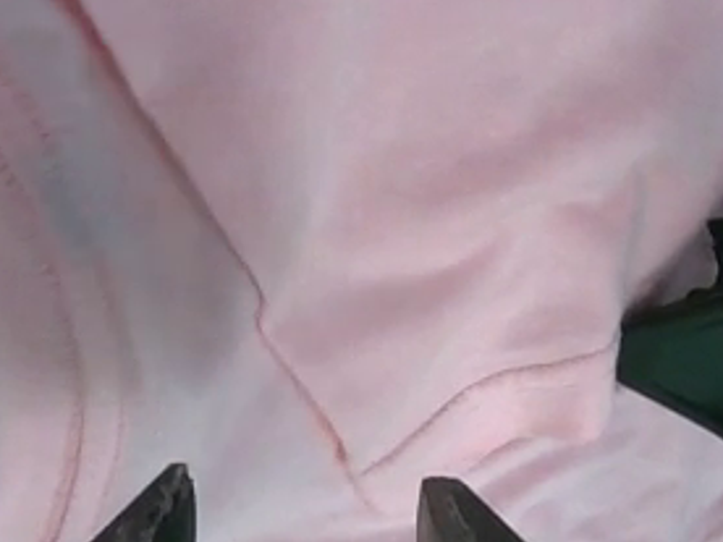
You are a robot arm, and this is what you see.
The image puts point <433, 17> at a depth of 17.0 cm.
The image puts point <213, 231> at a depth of 17.8 cm.
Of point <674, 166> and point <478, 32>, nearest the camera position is point <478, 32>.
